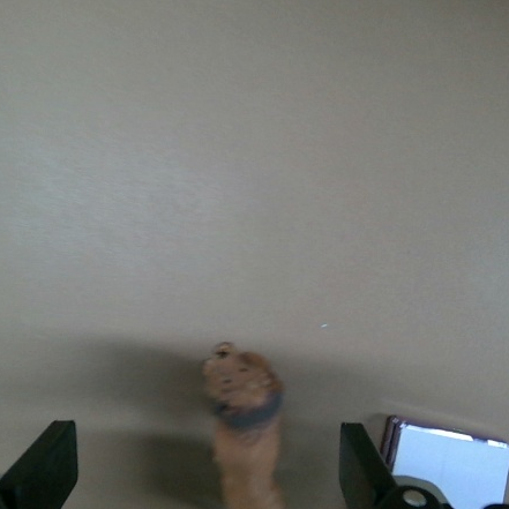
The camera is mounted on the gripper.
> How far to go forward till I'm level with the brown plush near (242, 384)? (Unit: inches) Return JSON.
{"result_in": 0.8}
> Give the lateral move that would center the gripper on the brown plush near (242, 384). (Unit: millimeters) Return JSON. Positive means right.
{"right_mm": 12}
